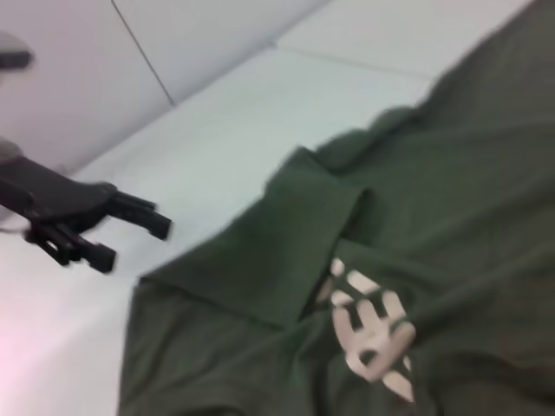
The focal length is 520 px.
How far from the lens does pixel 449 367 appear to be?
33.4 centimetres

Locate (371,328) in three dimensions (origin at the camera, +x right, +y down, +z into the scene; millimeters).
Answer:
(66, 88, 390)

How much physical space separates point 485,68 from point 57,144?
22.98 inches

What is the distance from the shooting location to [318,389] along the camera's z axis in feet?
1.207

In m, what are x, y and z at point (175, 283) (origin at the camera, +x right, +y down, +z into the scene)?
(-0.104, 0.072, 0.509)

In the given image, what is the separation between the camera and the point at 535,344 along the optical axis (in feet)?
1.092

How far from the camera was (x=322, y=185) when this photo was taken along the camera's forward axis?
0.511 m

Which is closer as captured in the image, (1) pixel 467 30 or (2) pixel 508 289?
(2) pixel 508 289

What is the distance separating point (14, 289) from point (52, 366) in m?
0.163

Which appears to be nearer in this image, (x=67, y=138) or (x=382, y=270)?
(x=382, y=270)

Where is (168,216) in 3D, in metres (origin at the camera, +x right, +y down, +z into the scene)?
(-0.132, 0.007, 0.609)

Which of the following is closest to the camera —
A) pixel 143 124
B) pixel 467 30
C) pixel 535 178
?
pixel 535 178

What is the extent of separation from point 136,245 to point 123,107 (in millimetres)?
299

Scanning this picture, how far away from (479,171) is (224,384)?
0.281 meters

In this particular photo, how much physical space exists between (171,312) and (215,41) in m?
0.504

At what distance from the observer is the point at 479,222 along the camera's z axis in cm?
42.2

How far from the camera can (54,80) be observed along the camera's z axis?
0.732 metres

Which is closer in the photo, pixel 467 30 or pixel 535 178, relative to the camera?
pixel 535 178

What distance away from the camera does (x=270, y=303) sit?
17.56 inches

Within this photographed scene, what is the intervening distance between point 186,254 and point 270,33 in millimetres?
496

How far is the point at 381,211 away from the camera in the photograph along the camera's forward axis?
1.559ft

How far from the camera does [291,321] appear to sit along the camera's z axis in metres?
0.423

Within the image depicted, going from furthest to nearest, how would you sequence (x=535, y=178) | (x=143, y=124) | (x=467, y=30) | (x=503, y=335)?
(x=143, y=124) > (x=467, y=30) > (x=535, y=178) > (x=503, y=335)
